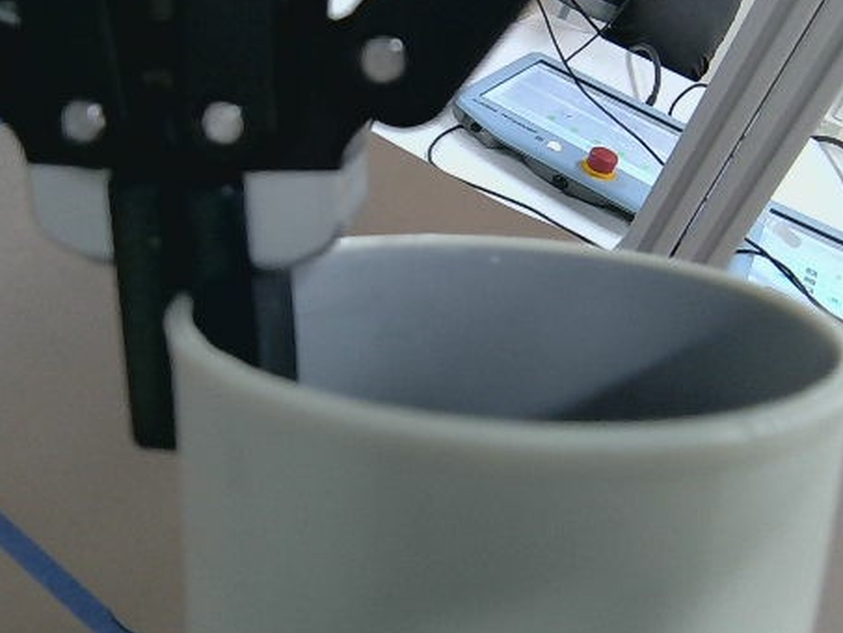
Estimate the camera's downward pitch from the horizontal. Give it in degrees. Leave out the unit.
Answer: 40
